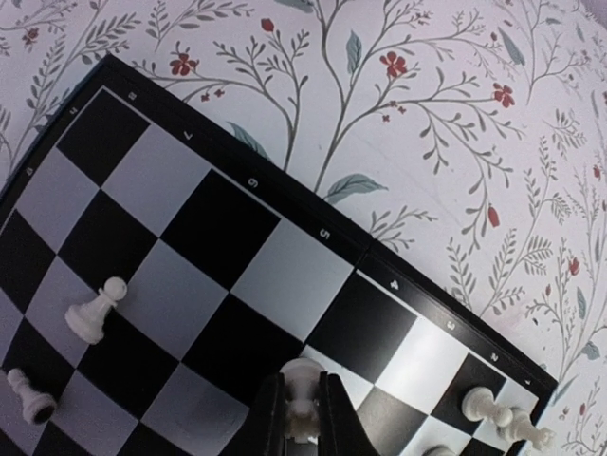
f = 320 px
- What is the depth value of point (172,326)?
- Approximately 104mm.
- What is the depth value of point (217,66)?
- Approximately 136mm.
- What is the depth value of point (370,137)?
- Approximately 142mm.
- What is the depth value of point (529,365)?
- Approximately 123mm.
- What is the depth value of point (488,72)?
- Approximately 161mm.
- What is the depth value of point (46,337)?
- Approximately 95mm.
